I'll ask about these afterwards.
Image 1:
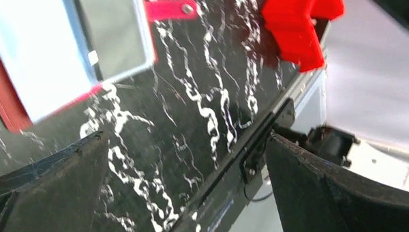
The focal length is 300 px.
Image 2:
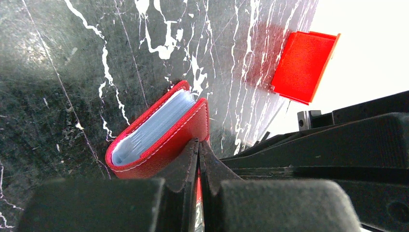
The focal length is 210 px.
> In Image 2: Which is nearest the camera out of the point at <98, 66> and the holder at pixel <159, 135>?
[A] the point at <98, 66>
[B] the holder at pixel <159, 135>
A
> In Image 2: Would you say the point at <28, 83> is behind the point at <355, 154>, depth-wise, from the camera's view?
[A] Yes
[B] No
B
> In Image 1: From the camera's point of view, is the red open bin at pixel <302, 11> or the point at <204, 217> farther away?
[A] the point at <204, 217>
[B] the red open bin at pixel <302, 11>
A
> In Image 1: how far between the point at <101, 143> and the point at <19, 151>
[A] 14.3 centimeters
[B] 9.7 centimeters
A
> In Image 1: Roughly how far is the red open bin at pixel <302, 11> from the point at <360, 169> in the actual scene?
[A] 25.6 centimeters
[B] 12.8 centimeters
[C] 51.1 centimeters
A
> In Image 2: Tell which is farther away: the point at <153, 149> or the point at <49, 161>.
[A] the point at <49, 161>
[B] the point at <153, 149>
B
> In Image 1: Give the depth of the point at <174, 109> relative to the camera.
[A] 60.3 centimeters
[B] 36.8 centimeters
B
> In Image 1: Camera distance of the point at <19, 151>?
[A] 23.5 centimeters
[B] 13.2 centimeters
A
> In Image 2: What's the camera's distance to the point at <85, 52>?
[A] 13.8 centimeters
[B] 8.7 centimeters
B
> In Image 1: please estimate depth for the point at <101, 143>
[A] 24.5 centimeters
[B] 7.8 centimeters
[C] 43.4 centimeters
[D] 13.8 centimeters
D
